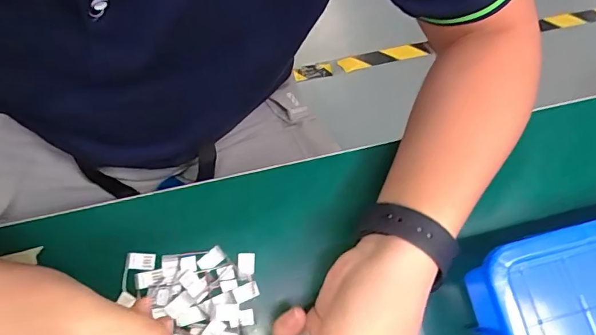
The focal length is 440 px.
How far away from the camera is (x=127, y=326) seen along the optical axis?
0.677 ft

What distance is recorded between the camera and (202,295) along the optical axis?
325 mm

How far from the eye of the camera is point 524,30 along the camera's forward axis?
0.329m

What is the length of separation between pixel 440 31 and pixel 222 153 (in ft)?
1.023

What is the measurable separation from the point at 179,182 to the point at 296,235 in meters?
0.349

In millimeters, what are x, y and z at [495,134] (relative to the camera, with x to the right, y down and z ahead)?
(133, -23, 298)

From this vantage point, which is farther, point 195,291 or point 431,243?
point 195,291

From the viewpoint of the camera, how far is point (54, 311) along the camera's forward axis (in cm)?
19.7

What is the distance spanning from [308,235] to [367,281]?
9.2 cm

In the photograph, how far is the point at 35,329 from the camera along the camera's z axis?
7.44 inches

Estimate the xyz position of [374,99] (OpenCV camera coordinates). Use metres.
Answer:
(0.196, -0.174, 1.133)

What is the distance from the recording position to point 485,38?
0.317m

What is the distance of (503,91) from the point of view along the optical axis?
303 millimetres

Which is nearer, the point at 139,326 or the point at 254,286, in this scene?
the point at 139,326

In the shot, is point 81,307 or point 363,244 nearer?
point 81,307

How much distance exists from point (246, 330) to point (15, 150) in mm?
368

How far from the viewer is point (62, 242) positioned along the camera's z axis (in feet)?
1.088

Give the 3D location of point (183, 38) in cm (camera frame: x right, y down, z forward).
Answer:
(-8.7, -9.9, 33.9)

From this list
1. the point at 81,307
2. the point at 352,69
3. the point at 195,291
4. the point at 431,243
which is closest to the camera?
the point at 81,307

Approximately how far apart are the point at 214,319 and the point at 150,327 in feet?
0.380

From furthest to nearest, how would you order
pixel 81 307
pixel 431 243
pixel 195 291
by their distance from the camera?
pixel 195 291
pixel 431 243
pixel 81 307

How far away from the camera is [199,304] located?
323 millimetres

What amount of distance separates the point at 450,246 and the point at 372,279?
56 millimetres
